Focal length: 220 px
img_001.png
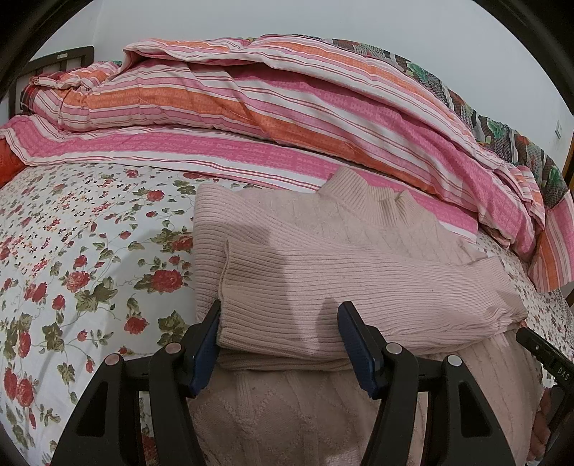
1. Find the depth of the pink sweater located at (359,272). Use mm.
140
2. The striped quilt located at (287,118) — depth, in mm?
274
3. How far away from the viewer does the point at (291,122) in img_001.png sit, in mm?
278
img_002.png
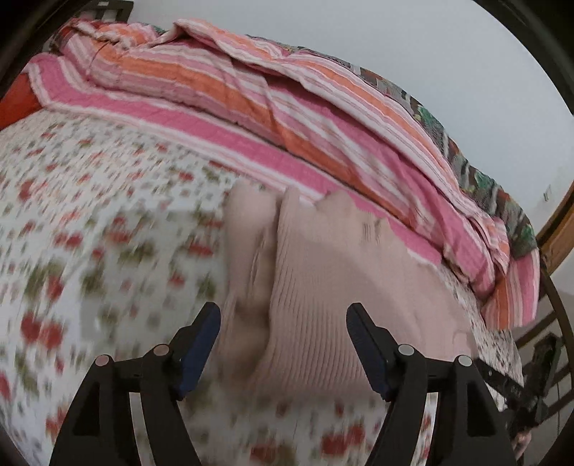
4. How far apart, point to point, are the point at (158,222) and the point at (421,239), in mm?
503
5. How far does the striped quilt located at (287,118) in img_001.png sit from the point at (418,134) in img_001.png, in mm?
206
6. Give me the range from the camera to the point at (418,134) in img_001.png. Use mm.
265
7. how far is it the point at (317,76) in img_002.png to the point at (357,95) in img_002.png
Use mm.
79
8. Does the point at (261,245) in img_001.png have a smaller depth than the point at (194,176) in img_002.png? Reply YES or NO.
YES.
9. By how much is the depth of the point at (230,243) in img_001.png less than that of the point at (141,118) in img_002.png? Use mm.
136
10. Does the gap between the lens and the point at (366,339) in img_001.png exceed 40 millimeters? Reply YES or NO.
YES.
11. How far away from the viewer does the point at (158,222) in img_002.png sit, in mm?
175
